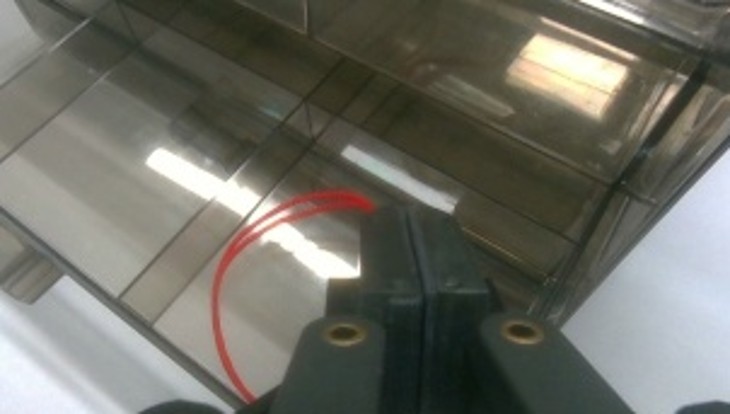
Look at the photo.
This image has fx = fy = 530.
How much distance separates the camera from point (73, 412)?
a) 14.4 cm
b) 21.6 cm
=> a)
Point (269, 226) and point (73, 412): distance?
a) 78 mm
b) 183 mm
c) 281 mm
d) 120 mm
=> a)
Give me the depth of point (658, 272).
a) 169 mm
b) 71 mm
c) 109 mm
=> a)
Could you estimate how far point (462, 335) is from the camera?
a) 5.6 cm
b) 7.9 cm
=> b)
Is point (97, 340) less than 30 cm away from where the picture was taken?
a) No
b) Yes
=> b)
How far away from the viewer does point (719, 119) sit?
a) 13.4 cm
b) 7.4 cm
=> b)
